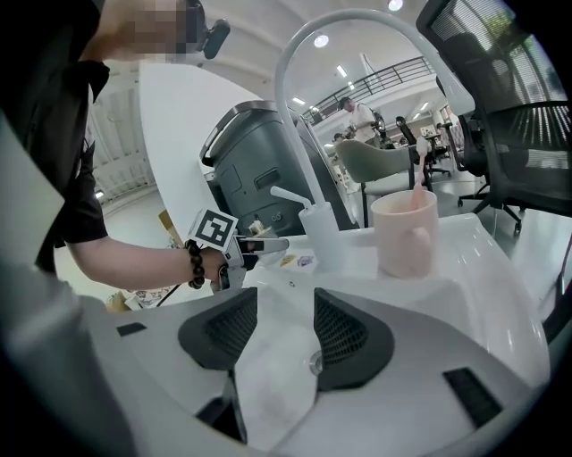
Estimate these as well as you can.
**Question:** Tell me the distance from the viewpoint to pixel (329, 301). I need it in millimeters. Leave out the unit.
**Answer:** 74

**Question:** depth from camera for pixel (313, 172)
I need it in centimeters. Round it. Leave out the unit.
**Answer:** 18

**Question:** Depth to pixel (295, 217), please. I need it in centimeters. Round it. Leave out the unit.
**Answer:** 53

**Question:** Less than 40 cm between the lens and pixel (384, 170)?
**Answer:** no

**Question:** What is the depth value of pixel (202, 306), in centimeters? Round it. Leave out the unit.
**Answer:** 6

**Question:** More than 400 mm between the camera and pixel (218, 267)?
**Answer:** no

